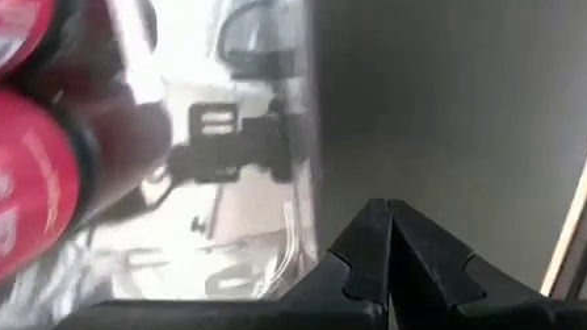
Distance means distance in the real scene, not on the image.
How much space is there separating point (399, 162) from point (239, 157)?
0.07 m

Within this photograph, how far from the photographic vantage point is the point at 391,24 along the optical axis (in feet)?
0.51

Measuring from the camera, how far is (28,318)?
0.668ft

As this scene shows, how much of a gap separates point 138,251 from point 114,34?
0.09 m

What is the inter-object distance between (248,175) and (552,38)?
13.3cm

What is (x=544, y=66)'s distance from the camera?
0.16 m

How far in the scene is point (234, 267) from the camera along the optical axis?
19.2 centimetres

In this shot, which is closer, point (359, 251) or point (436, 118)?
point (359, 251)

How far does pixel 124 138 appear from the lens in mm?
176

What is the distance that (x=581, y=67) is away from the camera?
155 millimetres

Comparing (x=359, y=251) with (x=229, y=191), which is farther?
(x=229, y=191)

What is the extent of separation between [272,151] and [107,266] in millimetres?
88

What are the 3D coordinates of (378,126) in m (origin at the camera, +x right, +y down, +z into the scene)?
(0.035, -0.015, 0.169)

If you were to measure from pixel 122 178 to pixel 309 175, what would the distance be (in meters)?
0.07

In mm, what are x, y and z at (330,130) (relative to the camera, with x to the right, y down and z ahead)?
(15, -14, 172)

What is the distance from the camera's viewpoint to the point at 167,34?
163 millimetres

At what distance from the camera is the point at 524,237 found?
180 mm

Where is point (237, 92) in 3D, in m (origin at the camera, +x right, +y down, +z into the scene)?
(-0.021, -0.028, 0.168)

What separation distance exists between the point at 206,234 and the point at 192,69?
0.228ft

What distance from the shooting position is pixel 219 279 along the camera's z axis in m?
0.20
